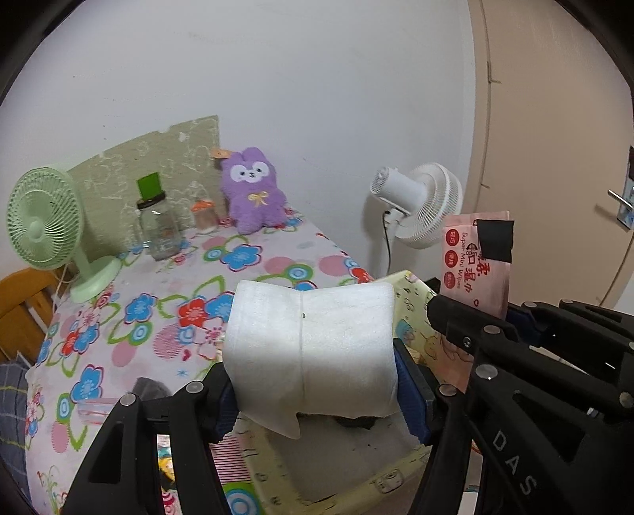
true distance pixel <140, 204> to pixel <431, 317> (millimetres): 526
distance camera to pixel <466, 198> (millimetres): 987
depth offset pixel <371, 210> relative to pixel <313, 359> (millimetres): 757
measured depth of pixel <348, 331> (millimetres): 102
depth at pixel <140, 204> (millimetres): 381
